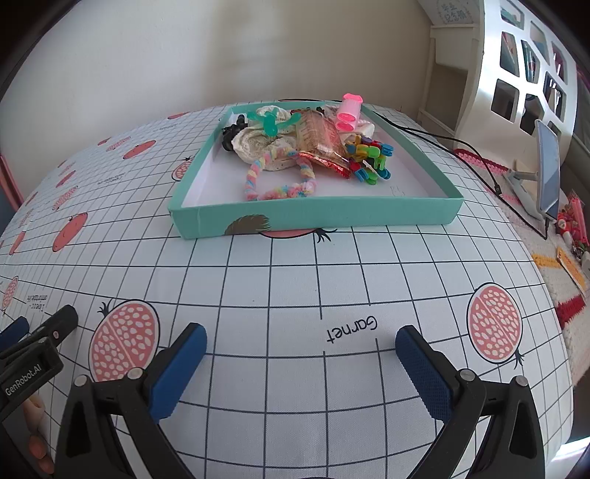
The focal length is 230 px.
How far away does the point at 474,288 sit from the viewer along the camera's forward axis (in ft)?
0.424

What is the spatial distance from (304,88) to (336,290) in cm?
56.5

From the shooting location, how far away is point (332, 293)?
13.1cm

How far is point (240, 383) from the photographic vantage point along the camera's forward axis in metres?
0.099

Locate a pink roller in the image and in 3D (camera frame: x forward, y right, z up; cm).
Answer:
(349, 111), at (20.5, 5.6, 16.3)

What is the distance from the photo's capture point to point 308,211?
5.71 inches

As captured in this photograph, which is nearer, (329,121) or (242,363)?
(242,363)

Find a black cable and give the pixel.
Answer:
(476,155)

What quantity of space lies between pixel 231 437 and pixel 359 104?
13.29 inches

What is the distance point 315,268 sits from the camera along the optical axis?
0.142 meters

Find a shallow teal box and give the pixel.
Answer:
(313, 216)

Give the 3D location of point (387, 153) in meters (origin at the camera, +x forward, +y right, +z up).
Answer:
(0.178, 0.081, 0.096)

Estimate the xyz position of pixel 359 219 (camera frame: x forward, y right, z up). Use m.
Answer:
(0.155, 0.043, 0.029)

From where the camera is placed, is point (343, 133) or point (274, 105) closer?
point (343, 133)

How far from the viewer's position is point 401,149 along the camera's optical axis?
228 mm

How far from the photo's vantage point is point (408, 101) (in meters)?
0.457

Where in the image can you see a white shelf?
[516, 63]

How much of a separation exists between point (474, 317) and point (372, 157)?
6.08 inches

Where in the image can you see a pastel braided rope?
(258,184)

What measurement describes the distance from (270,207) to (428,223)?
128 millimetres

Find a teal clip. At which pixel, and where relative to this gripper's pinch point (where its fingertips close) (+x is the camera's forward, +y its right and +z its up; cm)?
(271, 122), offset (8.2, -3.0, 18.5)

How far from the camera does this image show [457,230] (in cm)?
16.6

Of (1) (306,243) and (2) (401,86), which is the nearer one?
(1) (306,243)
